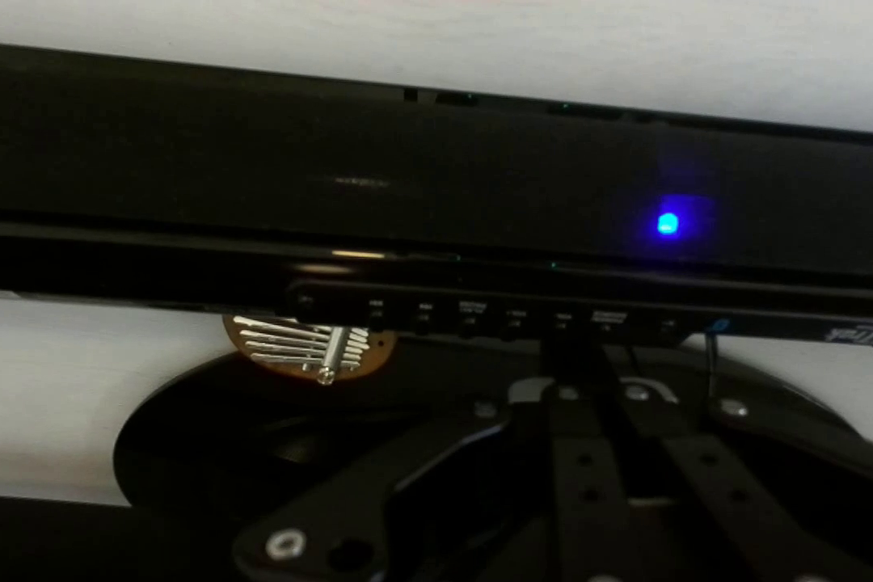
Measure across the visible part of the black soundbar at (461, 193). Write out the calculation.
Actual size ≈ 7.3 cm
Edge pixels: (448, 331), (471, 93)
Size in the image = sqrt((471 - 448)^2 + (331 - 93)^2) = 239 px
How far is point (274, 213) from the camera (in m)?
0.155
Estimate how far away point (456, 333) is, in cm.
17.2
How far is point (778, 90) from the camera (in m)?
0.217
